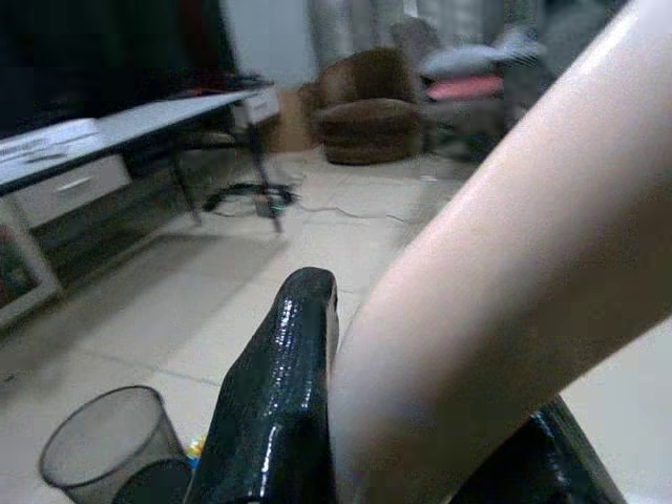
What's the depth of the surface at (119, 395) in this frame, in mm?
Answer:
870
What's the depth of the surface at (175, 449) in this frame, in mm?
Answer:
842
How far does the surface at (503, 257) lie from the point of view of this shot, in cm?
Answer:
6.1
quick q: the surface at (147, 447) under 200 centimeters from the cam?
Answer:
Yep.
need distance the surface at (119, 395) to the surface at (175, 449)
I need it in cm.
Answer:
16.2
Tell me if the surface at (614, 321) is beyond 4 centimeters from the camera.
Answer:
Yep.
